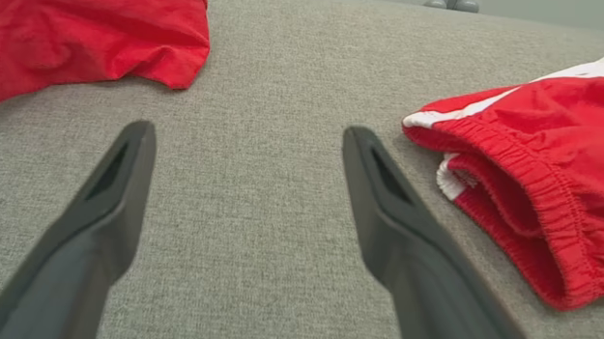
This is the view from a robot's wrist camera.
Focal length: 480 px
Range to pixel x=165, y=162, in inches?
roughly 9.6 in

Based on this photo, what's the distance between pixel x=335, y=17 and pixel x=303, y=145, in inches?
roughly 6.7 in

Next: pixel x=55, y=255 or pixel x=303, y=145, which is closer to the camera?
pixel x=55, y=255

Pixel x=335, y=17 vs pixel x=568, y=92: how much deeper into the scene is the first, in inches?
roughly 3.7 in

dist pixel x=587, y=334 to pixel x=55, y=255, in inches?
roughly 9.2 in

Let me know the depth of pixel x=587, y=334. (in inches)
roughly 9.0 in

Need depth of pixel x=532, y=283 from the camera. (in inches)
roughly 9.1 in

